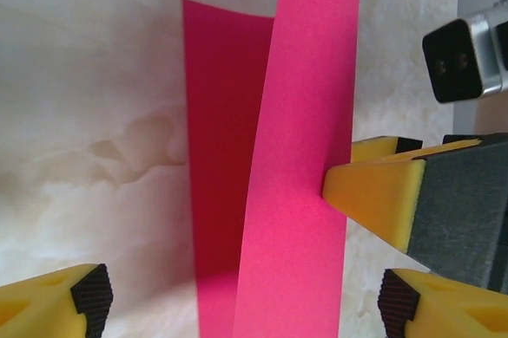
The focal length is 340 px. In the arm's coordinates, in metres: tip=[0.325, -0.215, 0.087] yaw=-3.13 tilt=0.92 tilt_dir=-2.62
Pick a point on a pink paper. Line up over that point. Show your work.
Pink paper: pixel (287, 307)
Going straight down, the gripper lands at: (113, 234)
Gap right in the image: about 0.048 m
Gap up in the image: about -0.031 m
Image right, in the arm's axes = (cos(yaw), sin(yaw)) = (cos(-3.13), sin(-3.13)) = (-1.000, -0.012)
Image up, in the arm's axes = (-sin(yaw), cos(yaw)) = (0.012, -1.000)
Move = gap right * image right + gap up * image up = 0.048 * (-1.000, -0.012) + (-0.031) * (0.012, -1.000) = (-0.048, 0.030) m
New position = tip + move = (0.325, -0.215) + (-0.048, 0.030) = (0.277, -0.185) m
Length of the move = sqrt((-0.048)^2 + 0.030^2) = 0.057 m
Lined up before moving (within 0.02 m)? 0.057 >= 0.02, so no
